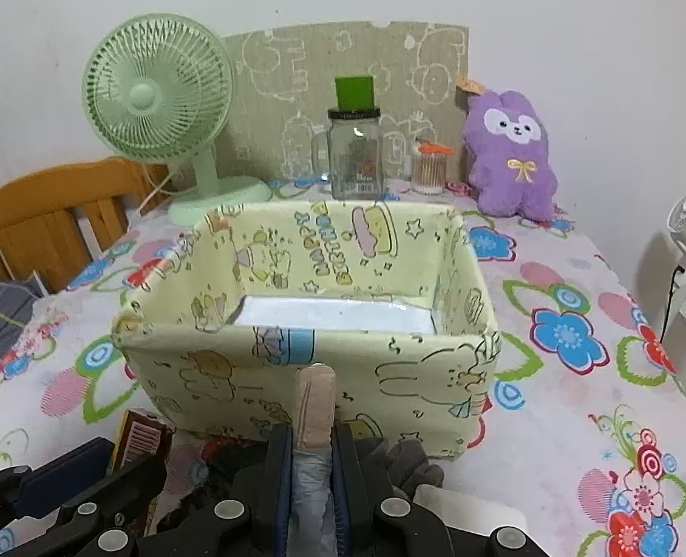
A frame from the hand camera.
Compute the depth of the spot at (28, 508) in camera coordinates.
Its depth is about 82 millimeters.
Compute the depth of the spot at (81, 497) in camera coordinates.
Its depth is about 85 millimeters.
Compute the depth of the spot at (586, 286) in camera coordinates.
Its depth is about 353 millimeters.
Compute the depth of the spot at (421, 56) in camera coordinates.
Its depth is about 524 millimeters.
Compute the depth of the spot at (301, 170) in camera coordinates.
Its depth is about 658 millimeters.
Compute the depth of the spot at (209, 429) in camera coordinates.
Its depth is about 208 millimeters.
